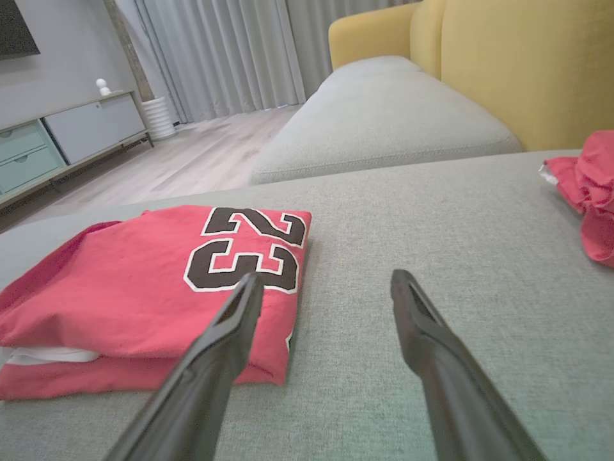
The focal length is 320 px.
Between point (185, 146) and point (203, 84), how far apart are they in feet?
4.170

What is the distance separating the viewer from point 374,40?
243.1cm

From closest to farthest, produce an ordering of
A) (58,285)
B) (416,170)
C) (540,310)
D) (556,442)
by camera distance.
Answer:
1. (556,442)
2. (540,310)
3. (58,285)
4. (416,170)

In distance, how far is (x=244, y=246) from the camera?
8.88 inches

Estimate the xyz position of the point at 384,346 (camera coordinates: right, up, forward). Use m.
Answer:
(0.045, -0.067, 0.176)

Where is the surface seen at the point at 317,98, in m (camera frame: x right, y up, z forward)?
(0.042, 0.511, 1.266)

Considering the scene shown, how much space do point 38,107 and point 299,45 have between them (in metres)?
2.292

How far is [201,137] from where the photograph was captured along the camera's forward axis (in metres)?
2.918

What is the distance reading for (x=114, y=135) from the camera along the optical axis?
2.554 meters

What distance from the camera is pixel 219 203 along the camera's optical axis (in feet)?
1.392

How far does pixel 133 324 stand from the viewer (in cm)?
19.5

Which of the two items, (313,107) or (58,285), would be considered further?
(313,107)

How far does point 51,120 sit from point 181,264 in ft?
8.175

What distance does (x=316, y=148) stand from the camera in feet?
2.153

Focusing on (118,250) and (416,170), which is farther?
(416,170)

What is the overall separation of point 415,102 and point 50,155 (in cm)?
226.4

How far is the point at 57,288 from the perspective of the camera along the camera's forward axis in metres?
0.227

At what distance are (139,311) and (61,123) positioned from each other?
99.92 inches

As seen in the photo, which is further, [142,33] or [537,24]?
[142,33]

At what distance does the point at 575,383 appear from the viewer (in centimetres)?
13.7

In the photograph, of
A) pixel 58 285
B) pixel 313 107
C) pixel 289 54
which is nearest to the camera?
pixel 58 285

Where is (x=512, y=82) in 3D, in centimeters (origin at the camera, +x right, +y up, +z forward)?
(41.9, 30.2, 63.7)

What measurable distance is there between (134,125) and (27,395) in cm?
304.6
